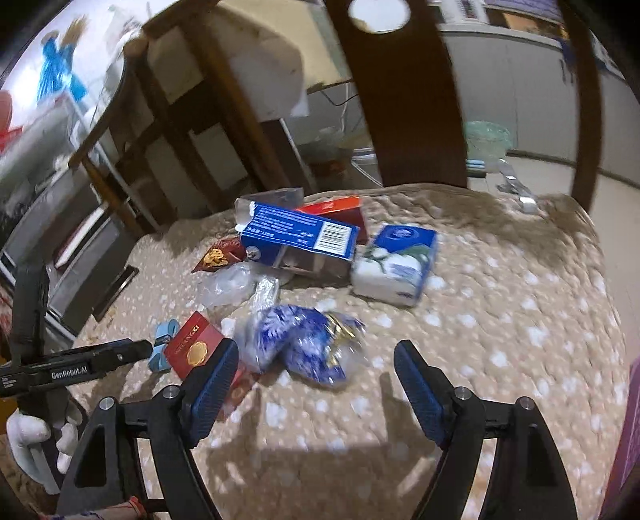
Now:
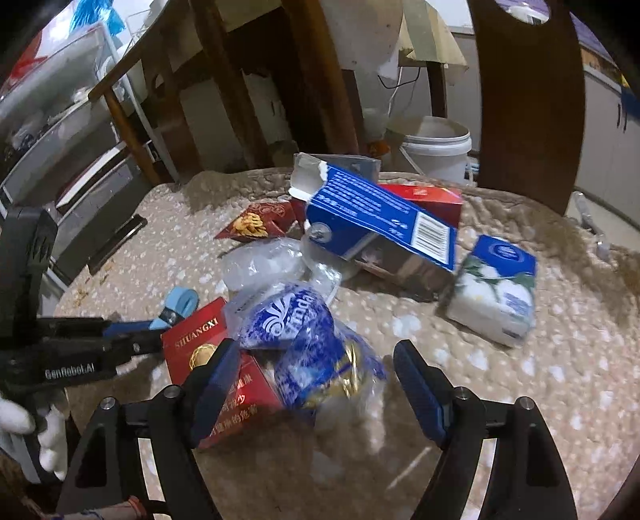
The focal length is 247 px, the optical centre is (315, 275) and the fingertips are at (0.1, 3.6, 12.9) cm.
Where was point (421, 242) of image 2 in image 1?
[323, 243]
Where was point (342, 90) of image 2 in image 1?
[263, 139]
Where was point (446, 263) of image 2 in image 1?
[343, 254]
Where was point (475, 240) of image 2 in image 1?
[381, 231]
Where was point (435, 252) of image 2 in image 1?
[335, 248]
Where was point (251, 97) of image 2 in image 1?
[201, 154]
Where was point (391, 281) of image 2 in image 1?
[313, 277]
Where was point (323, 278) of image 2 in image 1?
[266, 285]
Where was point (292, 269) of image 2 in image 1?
[247, 284]
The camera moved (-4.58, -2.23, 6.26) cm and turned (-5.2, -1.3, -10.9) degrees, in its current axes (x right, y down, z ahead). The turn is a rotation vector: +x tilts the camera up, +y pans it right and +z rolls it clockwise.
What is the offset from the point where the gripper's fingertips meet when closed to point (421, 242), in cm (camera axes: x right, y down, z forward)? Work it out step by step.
In image 1: (323, 243)
Lens distortion: too large to triangulate
Estimated depth: about 13.6 cm
Right of the camera: about 6.3 cm
Down from the camera: about -2.0 cm
From the fingertips = (right, down, depth) - fingertips = (6.3, -2.0, 13.6) - (0.1, 3.6, 12.9) = (6.2, -5.6, 0.7) cm
Between the fingers? no
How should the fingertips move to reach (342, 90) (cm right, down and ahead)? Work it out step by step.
In image 1: (263, 139)
Lens distortion: too large to triangulate
Estimated depth: about 17.1 cm
Right of the camera: about 2.4 cm
Down from the camera: about -16.3 cm
From the fingertips = (right, down, depth) - fingertips = (2.4, -16.3, 17.1) - (0.1, 3.6, 12.9) = (2.3, -19.9, 4.2) cm
Between the fingers? no
